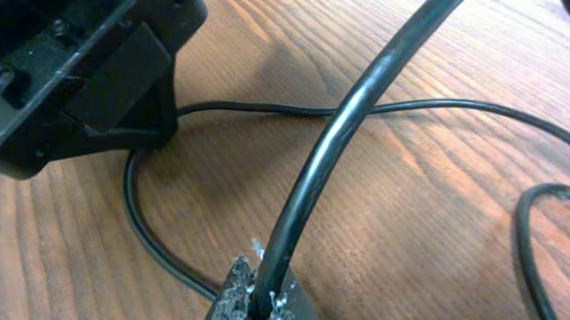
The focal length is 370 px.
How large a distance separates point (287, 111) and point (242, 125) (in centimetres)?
2.7

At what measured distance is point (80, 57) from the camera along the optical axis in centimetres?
7.1

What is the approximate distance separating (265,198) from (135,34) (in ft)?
0.322

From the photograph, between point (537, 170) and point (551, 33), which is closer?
point (537, 170)

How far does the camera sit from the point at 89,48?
2.80 inches

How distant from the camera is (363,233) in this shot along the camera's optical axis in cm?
15.6

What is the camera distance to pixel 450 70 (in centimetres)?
24.9

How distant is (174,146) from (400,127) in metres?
0.120

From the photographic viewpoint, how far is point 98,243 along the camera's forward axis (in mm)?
138

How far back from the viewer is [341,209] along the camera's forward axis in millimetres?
163

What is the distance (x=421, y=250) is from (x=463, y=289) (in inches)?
0.78

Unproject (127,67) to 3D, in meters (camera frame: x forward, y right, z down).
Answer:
(0.081, -0.036, -0.021)

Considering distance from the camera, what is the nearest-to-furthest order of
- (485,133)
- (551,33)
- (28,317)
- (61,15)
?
(61,15)
(28,317)
(485,133)
(551,33)

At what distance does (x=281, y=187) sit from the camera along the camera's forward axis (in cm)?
16.7

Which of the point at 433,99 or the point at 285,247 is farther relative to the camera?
the point at 433,99

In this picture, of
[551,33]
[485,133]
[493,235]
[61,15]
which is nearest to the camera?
[61,15]

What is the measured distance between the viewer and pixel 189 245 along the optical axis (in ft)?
0.467

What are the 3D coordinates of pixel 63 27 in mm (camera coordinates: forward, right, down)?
(74, -47, -28)

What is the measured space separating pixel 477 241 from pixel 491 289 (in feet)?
0.070

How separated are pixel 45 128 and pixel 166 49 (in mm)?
33

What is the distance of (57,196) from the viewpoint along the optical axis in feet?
0.493

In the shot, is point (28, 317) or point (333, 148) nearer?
point (333, 148)

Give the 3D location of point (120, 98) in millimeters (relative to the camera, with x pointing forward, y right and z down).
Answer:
(84, -39, -15)
